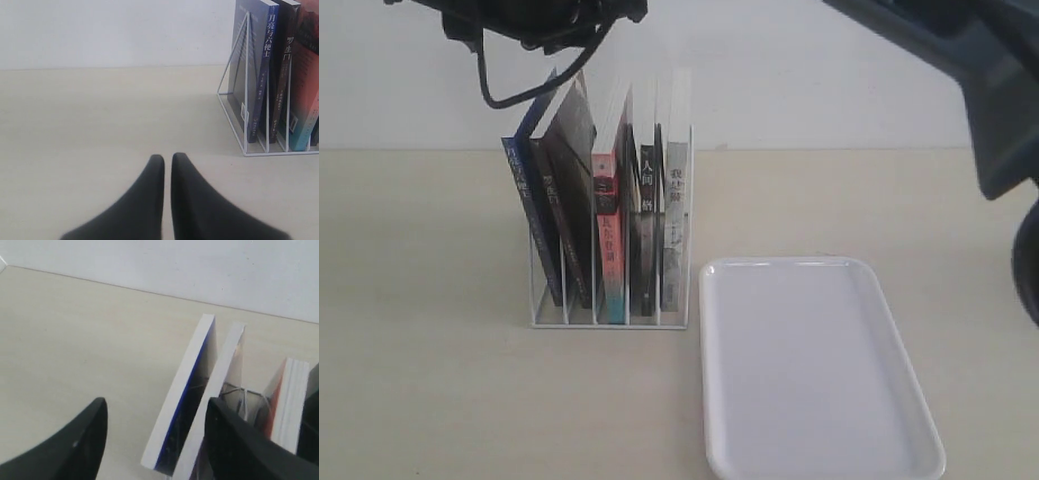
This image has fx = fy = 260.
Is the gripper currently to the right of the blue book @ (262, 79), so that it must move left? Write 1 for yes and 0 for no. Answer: 0
